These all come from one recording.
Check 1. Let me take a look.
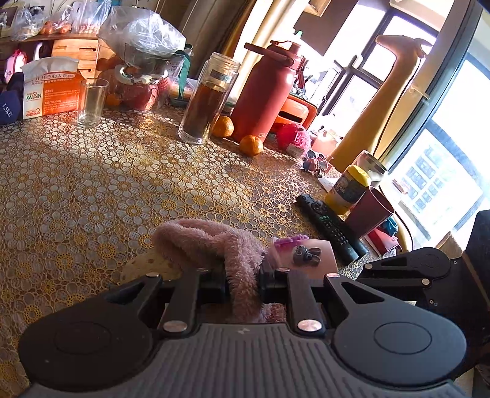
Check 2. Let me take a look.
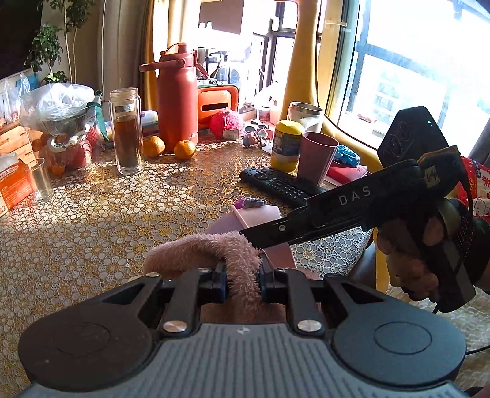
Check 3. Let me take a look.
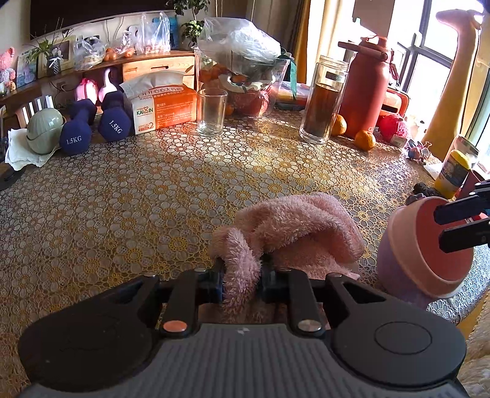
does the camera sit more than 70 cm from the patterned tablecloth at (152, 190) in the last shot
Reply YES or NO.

NO

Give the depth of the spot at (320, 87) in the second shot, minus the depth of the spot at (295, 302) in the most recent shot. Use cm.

97.2 cm

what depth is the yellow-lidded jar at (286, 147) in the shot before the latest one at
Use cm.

46.1 cm

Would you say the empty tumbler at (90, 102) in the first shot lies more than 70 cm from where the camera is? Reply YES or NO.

NO

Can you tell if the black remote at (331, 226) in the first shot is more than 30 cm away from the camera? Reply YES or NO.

YES

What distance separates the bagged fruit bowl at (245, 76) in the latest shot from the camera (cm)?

44.2 cm

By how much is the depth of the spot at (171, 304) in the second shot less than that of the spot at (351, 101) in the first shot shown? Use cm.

248.3 cm

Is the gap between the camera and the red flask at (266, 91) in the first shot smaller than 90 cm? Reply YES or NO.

YES

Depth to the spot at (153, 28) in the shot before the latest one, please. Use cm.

112.8 cm

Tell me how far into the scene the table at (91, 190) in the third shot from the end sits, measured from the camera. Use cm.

24.7 cm

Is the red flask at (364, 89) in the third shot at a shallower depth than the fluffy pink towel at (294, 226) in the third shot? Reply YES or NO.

NO

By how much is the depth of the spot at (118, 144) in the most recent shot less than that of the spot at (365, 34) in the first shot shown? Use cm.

159.1 cm

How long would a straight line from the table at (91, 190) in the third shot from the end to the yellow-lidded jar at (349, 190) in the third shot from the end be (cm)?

45.4 cm

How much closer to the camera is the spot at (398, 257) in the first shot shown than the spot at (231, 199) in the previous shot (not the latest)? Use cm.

24.5 cm

